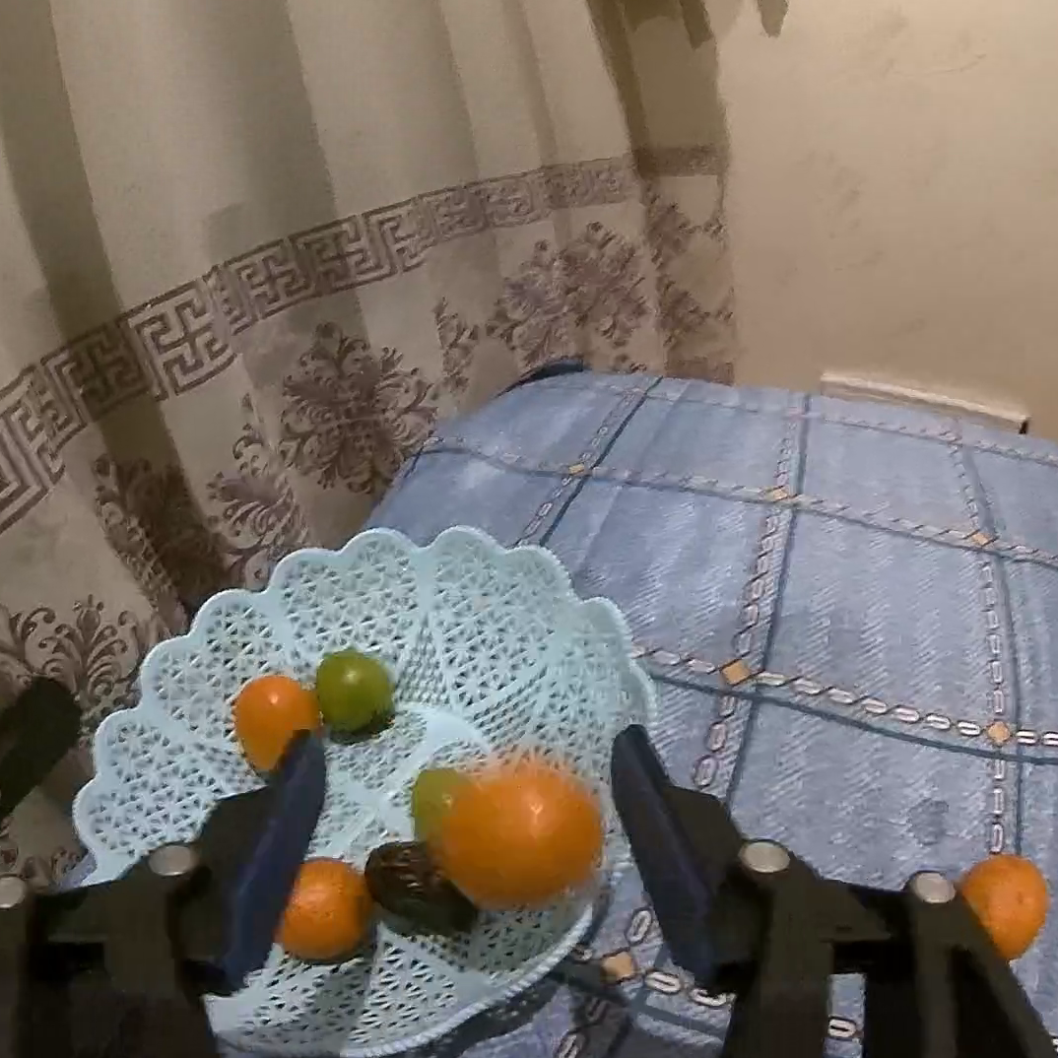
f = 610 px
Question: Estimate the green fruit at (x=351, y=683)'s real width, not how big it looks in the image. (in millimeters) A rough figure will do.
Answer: 32

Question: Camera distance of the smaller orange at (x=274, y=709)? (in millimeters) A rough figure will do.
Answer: 236

